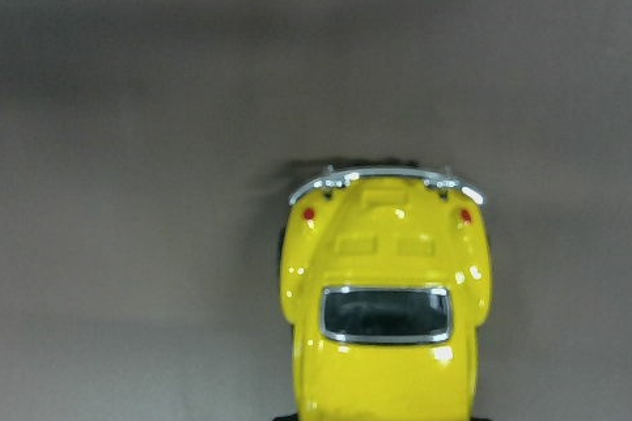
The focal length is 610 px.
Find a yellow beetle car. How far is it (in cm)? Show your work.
Pixel: (381, 373)
Endpoints: (292, 353), (478, 353)
Size in pixels = 478 − 292 = 186 px
Actual size ≈ 4.0 cm
Distance = focal length × actual size ÷ size in pixels = 610 × 4.0 ÷ 186 = 13.1 cm
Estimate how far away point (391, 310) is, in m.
0.126
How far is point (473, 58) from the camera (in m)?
0.125
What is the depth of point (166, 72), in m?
0.132
